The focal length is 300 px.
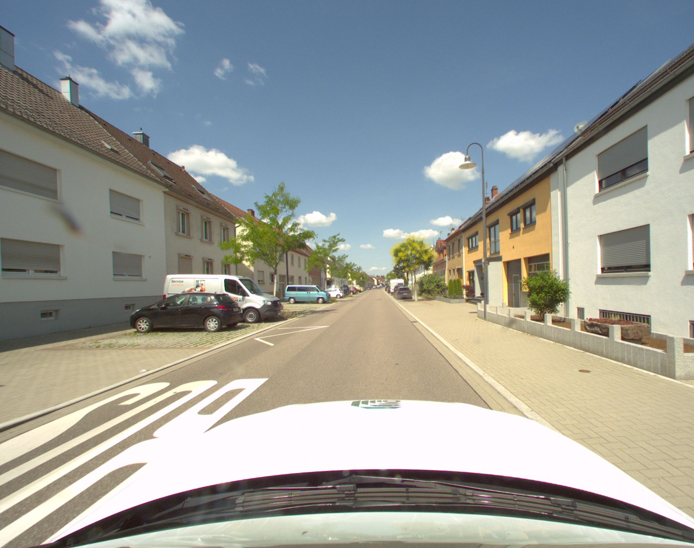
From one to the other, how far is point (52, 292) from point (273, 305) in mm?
7841

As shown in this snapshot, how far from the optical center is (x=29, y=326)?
37.2ft

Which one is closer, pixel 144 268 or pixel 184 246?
pixel 144 268

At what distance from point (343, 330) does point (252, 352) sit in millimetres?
3722

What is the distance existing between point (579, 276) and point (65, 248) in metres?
20.2

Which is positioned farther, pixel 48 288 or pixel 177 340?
pixel 48 288

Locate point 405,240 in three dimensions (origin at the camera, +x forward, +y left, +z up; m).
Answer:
(28.24, -5.65, 3.10)

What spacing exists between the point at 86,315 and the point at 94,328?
66 centimetres

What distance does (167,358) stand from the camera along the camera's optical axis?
777cm

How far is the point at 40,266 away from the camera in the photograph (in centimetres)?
1201

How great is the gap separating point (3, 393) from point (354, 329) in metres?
8.23

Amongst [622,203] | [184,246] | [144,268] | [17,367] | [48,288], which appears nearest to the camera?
[17,367]

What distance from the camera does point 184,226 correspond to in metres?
20.6

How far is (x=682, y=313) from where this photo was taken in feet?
23.3

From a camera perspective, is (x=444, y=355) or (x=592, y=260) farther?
(x=592, y=260)

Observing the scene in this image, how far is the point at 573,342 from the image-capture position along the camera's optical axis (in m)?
6.22

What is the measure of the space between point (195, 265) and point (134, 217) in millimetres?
5245

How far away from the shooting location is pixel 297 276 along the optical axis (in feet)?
154

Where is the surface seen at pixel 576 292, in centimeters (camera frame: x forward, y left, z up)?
(1151, -934, -76)

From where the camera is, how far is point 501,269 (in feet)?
62.8

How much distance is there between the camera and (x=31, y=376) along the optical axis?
260 inches

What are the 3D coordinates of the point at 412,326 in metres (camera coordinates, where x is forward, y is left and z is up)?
(11.29, -2.54, -1.99)

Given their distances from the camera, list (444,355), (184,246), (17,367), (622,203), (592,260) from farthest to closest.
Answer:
(184,246) → (592,260) → (622,203) → (17,367) → (444,355)
